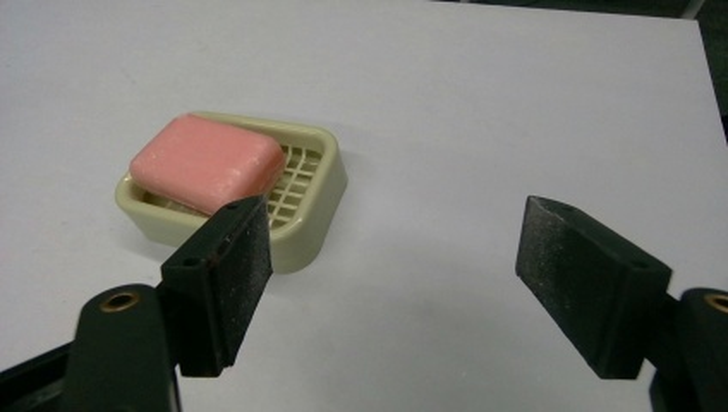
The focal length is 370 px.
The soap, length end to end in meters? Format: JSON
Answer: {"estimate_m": 0.079}
